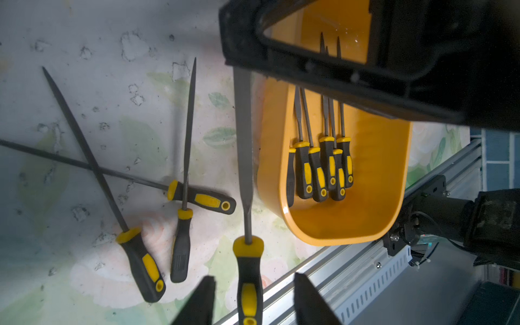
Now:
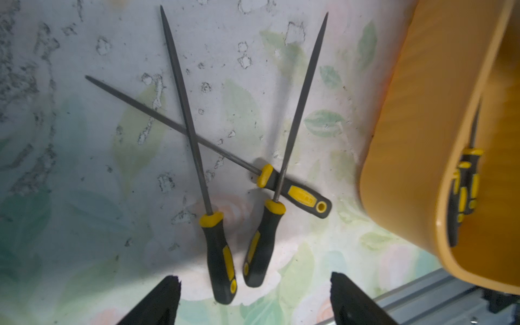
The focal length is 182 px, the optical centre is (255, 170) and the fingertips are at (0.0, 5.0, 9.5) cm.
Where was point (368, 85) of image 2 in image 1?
[254, 102]
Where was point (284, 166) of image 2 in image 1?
[185, 179]
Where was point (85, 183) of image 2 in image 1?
out of view
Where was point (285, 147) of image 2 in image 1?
[183, 164]
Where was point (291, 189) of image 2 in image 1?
[197, 197]
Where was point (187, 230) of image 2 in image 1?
[109, 248]
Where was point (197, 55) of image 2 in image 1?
[90, 101]
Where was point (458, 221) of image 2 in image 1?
[341, 195]
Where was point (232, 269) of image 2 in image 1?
[156, 272]
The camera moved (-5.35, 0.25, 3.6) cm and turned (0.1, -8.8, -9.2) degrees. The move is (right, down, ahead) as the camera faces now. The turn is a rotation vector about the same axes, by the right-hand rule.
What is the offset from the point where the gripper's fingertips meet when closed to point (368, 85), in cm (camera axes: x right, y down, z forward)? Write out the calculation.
In image 1: (254, 102)
Lens distortion: small
Without the rotation = (254, 102) rotated by (-0.1, 8.8, 9.2) degrees = (293, 104)
Parallax in x = 293 − 368 = -75 px
Pixels from centre = 293 − 255 = 38 px
Depth = (focal length × move right − pixels from centre × move ahead) / parallax = (182 × (-5.35) − 38 × 3.6) / (-75) = (-973.7 − 136.8) / (-75) = -1110.5 / (-75) = 14.8 cm
Right of the camera ≈ 9.2 cm
Down from the camera ≈ -6.5 cm
From the fingertips = (right, down, depth) − fingertips = (9.2, -6.5, 14.8) − (0.0, 5.0, 9.5) = (9.2, -11.5, 5.3) cm
Between the fingers? no
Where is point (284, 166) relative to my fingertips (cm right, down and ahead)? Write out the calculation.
In image 1: (185, 179)
Lens distortion: small
Without the rotation = (185, 179) rotated by (-0.1, 8.8, 9.2) degrees = (215, 170)
Parallax in x = 215 − 284 = -69 px
Pixels from centre = 215 − 255 = -40 px
Depth = (focal length × move right − pixels from centre × move ahead) / parallax = (182 × (-5.35) − (-40) × 3.6) / (-69) = (-973.7 − (-144)) / (-69) = -829.7 / (-69) = 12.0 cm
Right of the camera = (x − centre x) × depth / focal length = (284 − 255) × 12.0 / 182 = 1.9 cm
Down from the camera = (y − centre y) × depth / focal length = (166 − 170) × 12.0 / 182 = -0.3 cm
From the fingertips = (right, down, depth) − fingertips = (1.9, -0.3, 12.0) − (0.0, 5.0, 9.5) = (1.9, -5.3, 2.5) cm
Between the fingers? no
